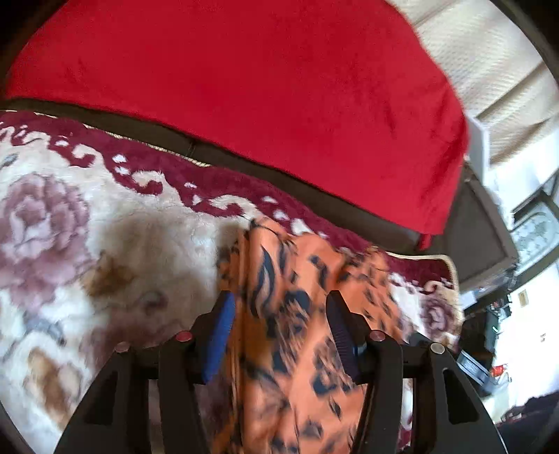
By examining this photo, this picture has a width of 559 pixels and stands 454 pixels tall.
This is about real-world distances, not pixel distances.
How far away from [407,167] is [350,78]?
23.9 centimetres

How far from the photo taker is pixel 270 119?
289 mm

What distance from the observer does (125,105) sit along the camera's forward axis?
0.661 ft

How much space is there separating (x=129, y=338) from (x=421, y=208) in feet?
2.112

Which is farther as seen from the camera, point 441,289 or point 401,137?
point 441,289

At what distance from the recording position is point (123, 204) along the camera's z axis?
6.97 inches

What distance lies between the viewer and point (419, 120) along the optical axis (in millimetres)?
360

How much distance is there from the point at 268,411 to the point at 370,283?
185mm

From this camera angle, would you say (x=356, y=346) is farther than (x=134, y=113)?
No

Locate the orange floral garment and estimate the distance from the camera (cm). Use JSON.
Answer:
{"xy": [300, 349], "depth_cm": 14.1}

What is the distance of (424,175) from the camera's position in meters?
0.437

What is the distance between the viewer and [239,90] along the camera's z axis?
0.255 m

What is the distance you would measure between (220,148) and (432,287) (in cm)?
64.9

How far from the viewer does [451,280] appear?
1.610 feet

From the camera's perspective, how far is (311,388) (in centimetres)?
13.1

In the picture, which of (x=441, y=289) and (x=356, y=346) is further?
(x=441, y=289)

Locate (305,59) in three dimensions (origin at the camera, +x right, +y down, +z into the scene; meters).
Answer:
(0.045, -0.288, 0.255)

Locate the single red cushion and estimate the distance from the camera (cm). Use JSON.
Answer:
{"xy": [245, 87], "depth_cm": 25.5}

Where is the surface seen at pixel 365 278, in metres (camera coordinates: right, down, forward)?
(0.101, 0.046, 0.232)
